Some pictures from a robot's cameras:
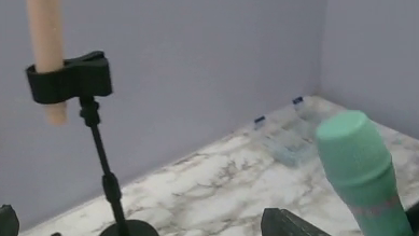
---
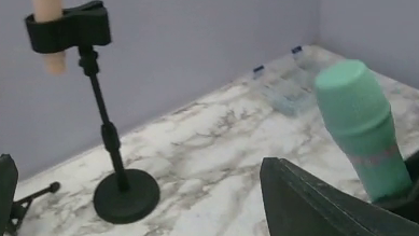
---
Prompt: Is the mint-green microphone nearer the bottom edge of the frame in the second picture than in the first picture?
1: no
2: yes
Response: 1: no

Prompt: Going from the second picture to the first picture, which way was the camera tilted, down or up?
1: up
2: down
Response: 1: up

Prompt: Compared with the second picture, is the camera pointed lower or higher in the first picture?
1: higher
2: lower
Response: 1: higher

